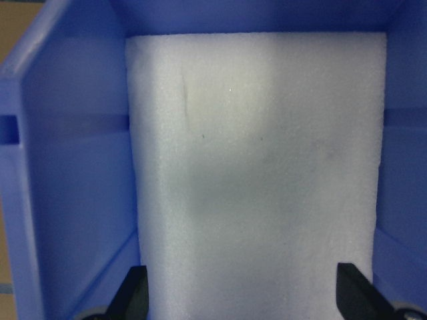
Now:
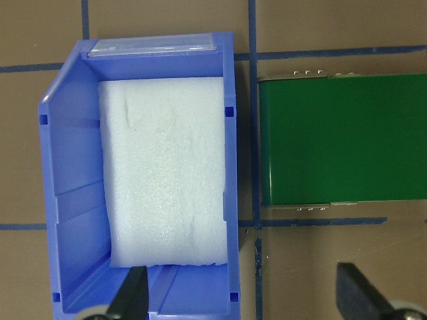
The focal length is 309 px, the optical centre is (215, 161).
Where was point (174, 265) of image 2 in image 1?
out of view
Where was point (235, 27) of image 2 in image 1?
out of view
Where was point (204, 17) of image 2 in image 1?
out of view
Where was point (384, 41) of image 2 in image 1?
out of view
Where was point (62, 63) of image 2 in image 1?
[50, 1]
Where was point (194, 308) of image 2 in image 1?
out of view
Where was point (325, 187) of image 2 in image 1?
out of view
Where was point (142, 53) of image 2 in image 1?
out of view
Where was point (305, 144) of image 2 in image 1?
out of view
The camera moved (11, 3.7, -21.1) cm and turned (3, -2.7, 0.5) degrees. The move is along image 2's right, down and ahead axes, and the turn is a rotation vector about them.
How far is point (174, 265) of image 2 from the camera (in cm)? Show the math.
In image 1: out of view, so can't triangulate
Estimated depth ≈ 43.3 cm
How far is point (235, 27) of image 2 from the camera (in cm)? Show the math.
In image 1: out of view, so can't triangulate
Estimated depth ≈ 43.5 cm
